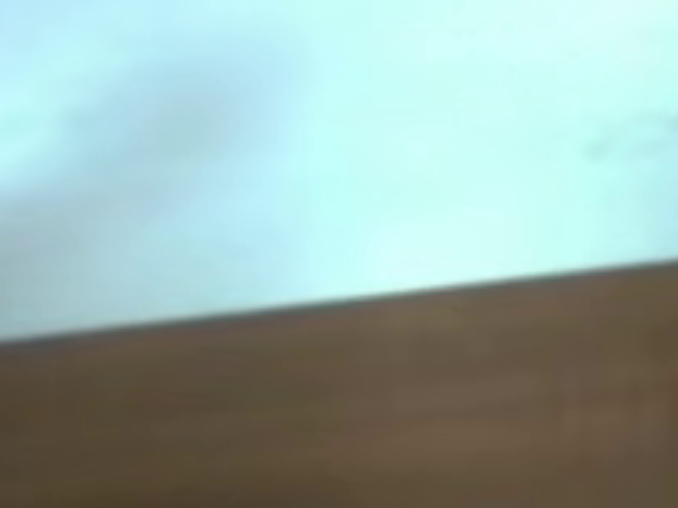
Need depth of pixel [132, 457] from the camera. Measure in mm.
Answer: 758 mm.
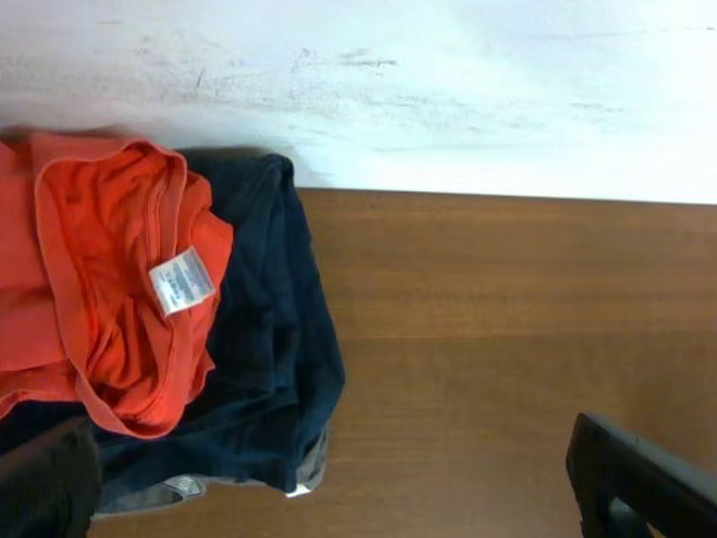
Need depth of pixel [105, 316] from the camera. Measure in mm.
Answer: 288 mm.
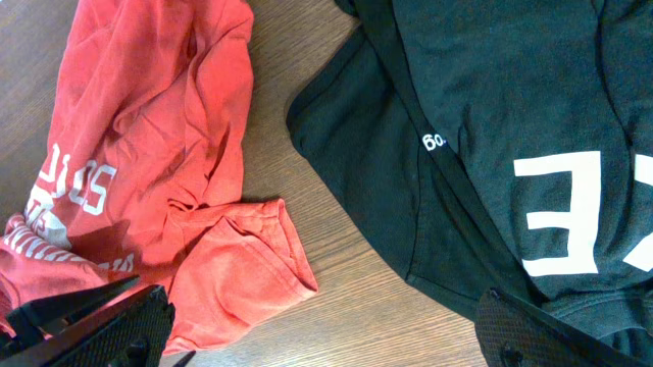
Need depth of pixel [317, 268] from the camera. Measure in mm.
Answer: 291 mm.
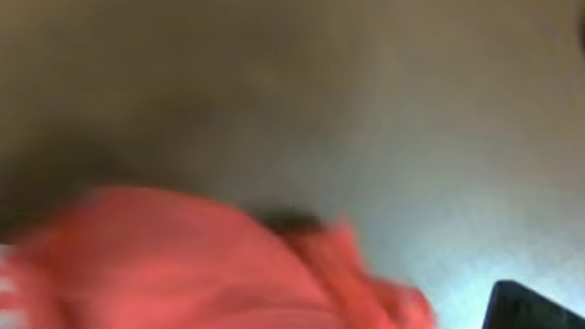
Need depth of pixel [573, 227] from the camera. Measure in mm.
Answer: 416 mm.
